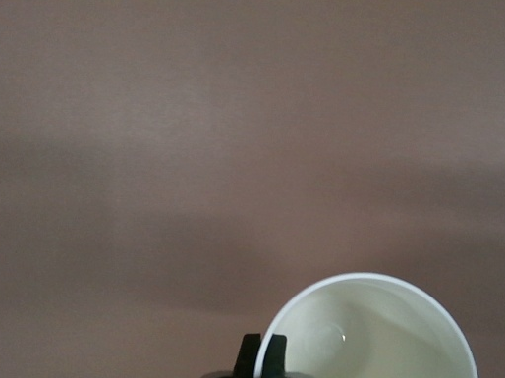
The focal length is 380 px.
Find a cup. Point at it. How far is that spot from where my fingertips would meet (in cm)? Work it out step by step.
Where the fingertips would meet: at (263, 370), depth ≈ 16.4 cm
Cup: at (365, 330), depth ≈ 19.6 cm
Ahead = object depth - fingertip depth = 19.6 - 16.4 = 3.2 cm
Right of the fingertips ≈ 5.1 cm
Down from the fingertips ≈ -0.9 cm
Total distance = √(ahead² + right² + down²) = √(3.2² + 5.1² + (-0.9)²) = 6.1 cm
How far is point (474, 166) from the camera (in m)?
0.289
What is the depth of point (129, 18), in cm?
28.6
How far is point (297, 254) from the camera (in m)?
0.312
